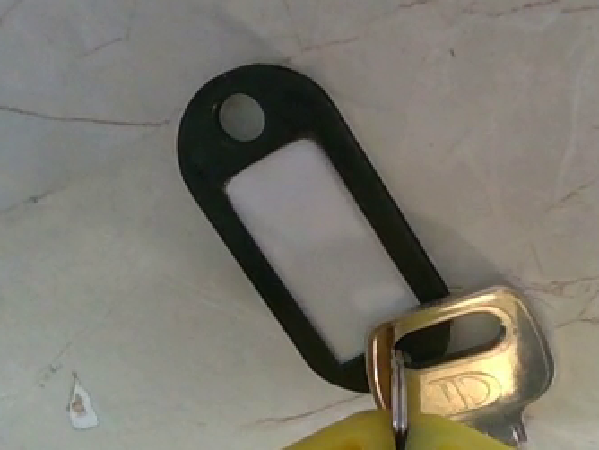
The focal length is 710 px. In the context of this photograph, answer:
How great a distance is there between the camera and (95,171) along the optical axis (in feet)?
0.341

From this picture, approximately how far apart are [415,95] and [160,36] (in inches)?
1.33

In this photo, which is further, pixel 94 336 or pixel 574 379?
pixel 94 336

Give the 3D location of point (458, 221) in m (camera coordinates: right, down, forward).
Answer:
(0.021, 0.000, 0.090)

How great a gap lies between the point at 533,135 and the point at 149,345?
0.067 meters

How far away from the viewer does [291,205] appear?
9.6 centimetres

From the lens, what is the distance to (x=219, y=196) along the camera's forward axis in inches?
3.87

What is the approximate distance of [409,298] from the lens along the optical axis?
97mm

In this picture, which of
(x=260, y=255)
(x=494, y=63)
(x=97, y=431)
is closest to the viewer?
(x=494, y=63)

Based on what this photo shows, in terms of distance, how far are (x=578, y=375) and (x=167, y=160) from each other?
6.4 cm

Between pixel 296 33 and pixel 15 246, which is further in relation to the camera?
pixel 15 246

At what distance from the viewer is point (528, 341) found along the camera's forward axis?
9.3 centimetres

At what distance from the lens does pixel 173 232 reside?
0.104 meters

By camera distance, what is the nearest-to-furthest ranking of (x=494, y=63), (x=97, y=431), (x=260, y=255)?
(x=494, y=63), (x=260, y=255), (x=97, y=431)

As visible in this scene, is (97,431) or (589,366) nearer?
(589,366)

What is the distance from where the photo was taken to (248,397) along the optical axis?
0.371 feet

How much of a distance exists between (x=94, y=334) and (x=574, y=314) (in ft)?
0.242

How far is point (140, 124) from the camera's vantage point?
9.9 cm

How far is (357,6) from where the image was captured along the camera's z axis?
3.25 inches

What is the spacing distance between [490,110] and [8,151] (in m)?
0.069

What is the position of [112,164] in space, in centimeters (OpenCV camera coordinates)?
(-2.6, -0.9, 10.2)

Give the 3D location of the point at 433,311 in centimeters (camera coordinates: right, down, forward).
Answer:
(1.8, 1.2, 9.4)
